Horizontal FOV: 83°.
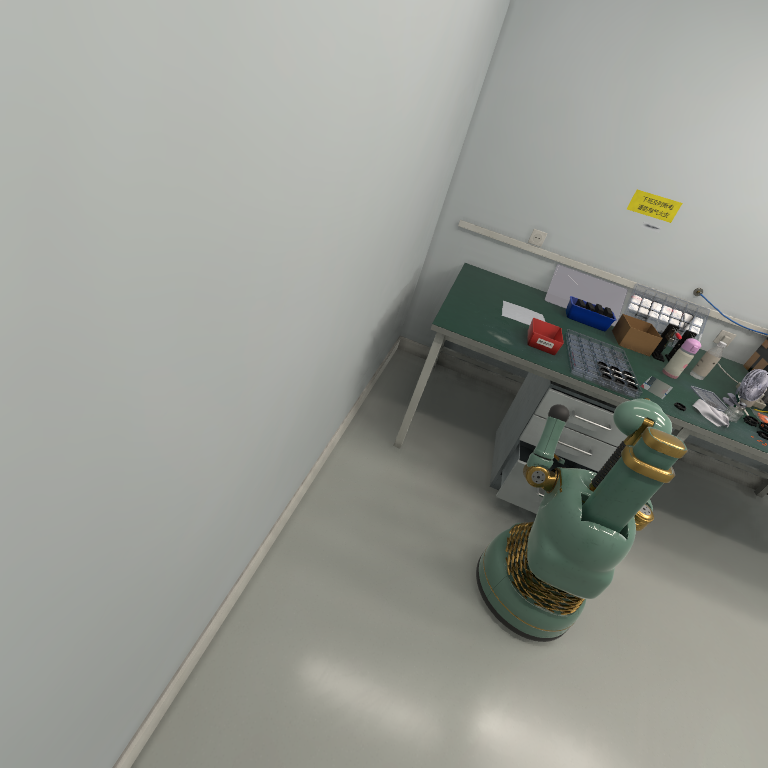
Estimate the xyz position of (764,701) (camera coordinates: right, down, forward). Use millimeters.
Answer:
(1470, 1227, 1673)

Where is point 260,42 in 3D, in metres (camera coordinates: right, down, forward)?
(-0.149, -0.413, 0.524)

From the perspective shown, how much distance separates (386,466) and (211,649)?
3.526ft

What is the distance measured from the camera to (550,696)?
147.5 cm

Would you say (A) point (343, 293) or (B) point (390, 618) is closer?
(A) point (343, 293)

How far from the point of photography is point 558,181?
2.410 m

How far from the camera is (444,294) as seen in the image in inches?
114.33

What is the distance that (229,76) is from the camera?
496mm

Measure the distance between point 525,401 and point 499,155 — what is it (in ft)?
4.566

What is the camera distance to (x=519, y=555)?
1578mm

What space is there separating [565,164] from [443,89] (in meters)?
1.173

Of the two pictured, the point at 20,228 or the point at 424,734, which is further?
the point at 424,734

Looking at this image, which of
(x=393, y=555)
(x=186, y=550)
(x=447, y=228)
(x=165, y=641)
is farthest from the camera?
(x=447, y=228)

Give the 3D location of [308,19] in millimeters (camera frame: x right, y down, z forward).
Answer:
(-104, -504, 599)

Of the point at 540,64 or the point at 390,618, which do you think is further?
the point at 540,64

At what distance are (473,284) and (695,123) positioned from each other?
129.3 centimetres

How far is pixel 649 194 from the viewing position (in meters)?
2.318

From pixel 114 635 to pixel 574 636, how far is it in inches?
63.66

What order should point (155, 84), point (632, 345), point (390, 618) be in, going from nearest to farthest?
point (155, 84) → point (390, 618) → point (632, 345)

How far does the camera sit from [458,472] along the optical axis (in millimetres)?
2268

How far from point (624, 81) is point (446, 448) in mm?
2045

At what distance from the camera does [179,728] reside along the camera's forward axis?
3.784 ft

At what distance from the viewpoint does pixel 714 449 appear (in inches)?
113.47
